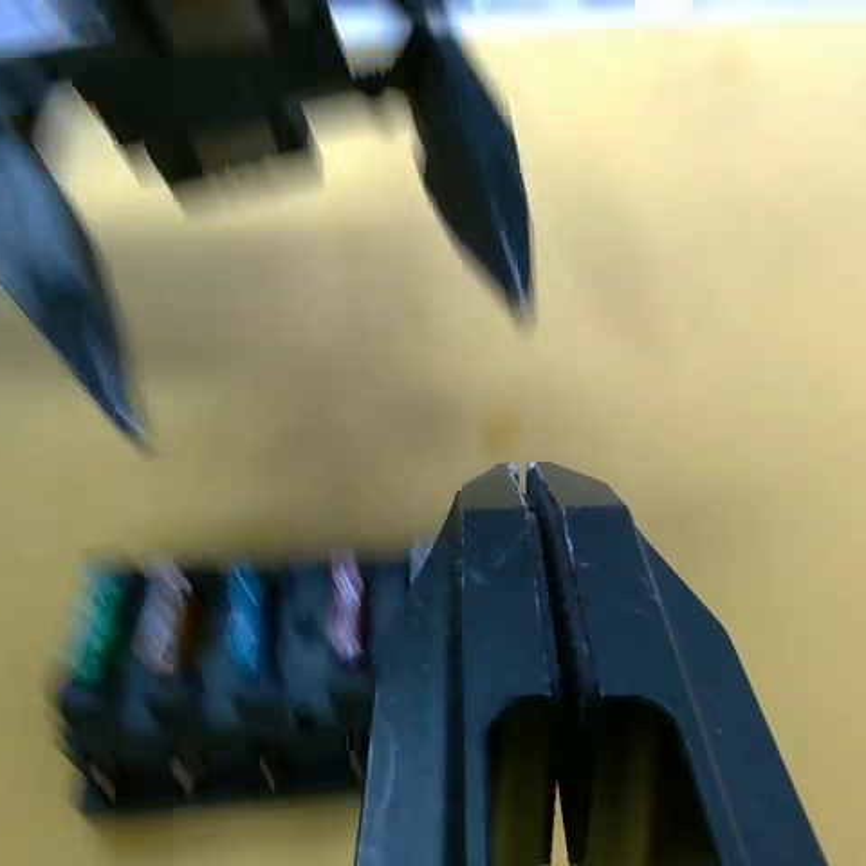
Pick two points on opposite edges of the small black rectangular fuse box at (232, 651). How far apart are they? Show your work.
Actual size ≈ 4.7 cm
Opposite edges: (229, 562), (238, 800)
Size in pixels = √((238 - 229)² + (800 - 562)²) = 238 px
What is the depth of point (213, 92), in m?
0.151
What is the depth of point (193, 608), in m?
0.134
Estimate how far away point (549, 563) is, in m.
0.073
